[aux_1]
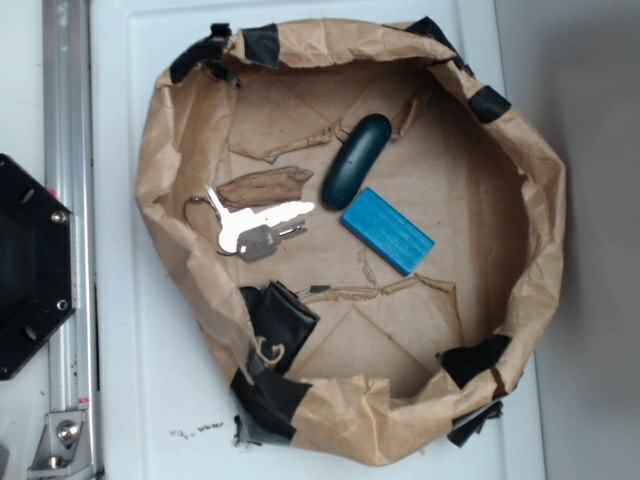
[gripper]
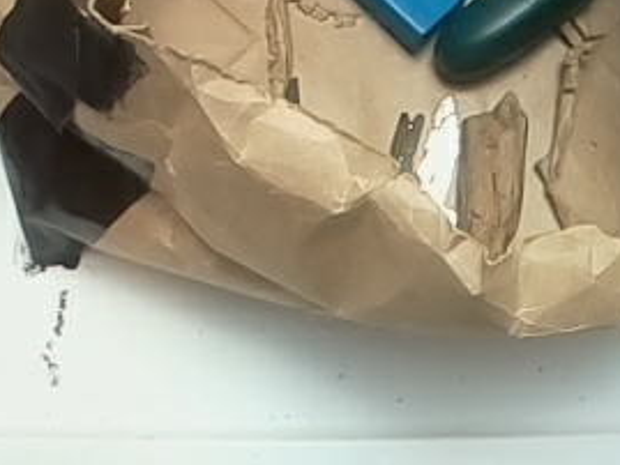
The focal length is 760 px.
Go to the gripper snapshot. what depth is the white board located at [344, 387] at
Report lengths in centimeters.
26.8 cm.
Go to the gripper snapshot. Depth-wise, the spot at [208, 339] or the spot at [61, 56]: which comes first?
The spot at [61, 56].
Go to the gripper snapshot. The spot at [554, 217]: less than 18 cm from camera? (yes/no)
No.
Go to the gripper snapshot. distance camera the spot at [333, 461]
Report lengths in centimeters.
26.3 cm.
